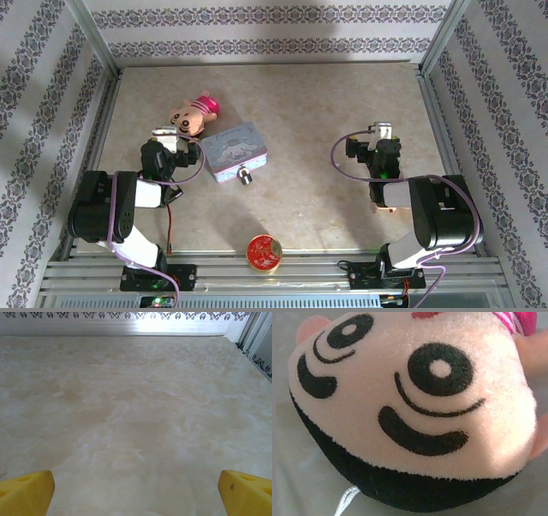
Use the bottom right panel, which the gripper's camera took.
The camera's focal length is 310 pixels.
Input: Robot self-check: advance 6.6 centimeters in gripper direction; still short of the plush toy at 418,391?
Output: no
